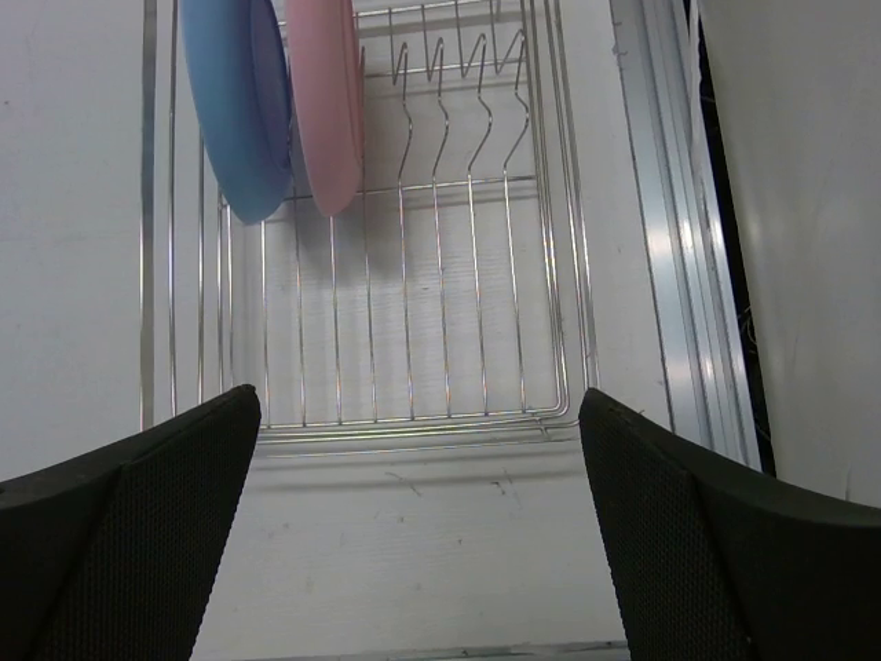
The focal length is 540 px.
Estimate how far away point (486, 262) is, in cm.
46.7
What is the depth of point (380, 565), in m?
0.449
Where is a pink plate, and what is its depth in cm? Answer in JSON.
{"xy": [322, 40], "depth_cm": 29.9}
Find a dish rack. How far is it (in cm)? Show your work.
Pixel: (415, 320)
Endpoints: (142, 235), (581, 219)
Span in pixels = √((581 - 142)² + (235 - 219)²) = 439 px
Physical span ≈ 40.1 cm
Depth = focal length · physical span / span in pixels = 540 · 40.1 / 439 = 49.3 cm
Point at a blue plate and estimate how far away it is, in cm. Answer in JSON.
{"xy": [240, 81], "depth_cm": 31.0}
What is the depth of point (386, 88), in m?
0.490
